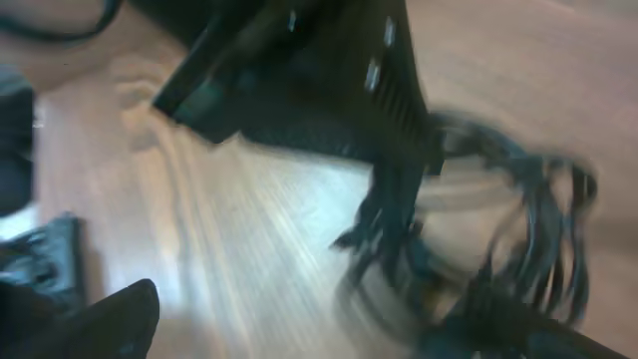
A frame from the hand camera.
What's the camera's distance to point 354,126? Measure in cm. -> 8.8
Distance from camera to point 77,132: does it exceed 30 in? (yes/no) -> No
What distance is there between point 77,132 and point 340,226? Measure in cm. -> 47.1
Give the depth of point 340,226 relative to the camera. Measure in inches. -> 12.7
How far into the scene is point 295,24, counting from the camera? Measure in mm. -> 75
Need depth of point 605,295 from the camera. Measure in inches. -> 9.6
